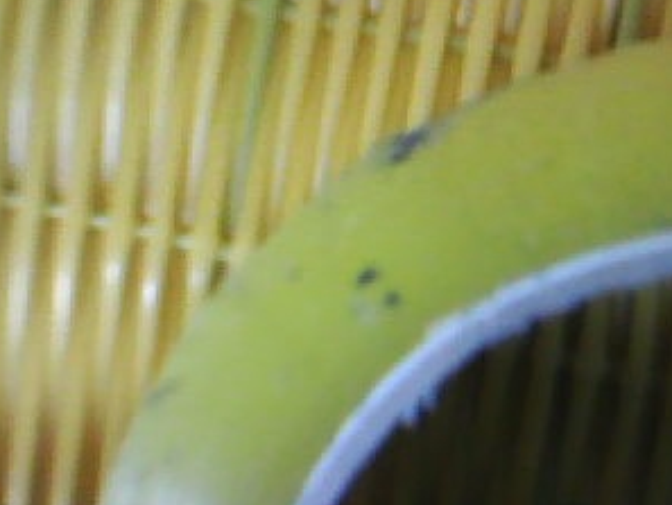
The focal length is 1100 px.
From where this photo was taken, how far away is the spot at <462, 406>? 14.0 cm
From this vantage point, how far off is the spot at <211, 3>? 14.2 cm
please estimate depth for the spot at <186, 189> 14.2 cm
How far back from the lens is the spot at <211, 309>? 9.9 cm
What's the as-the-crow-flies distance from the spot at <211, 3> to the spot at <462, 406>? 6.0 cm
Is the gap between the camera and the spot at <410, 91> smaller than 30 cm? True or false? true
